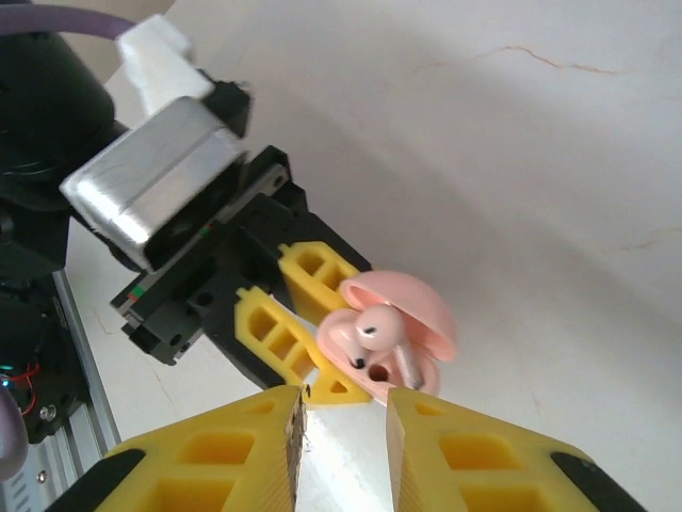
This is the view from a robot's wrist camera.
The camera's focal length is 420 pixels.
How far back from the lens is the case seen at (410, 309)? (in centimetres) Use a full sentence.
In camera coordinates, the case seen at (410, 309) has a depth of 14.1cm.

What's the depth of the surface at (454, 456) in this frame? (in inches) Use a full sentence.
Relative to the camera, the surface at (454, 456) sits at a depth of 2.8in.

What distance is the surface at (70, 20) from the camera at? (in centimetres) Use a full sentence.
Looking through the camera, the surface at (70, 20) is about 12.0cm away.

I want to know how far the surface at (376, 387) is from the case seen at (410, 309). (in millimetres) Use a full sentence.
A straight line from the surface at (376, 387) to the case seen at (410, 309) would be 30mm long.

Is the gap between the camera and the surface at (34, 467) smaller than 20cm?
Nope.

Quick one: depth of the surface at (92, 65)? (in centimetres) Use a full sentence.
The camera sees the surface at (92, 65) at a depth of 55.6cm.

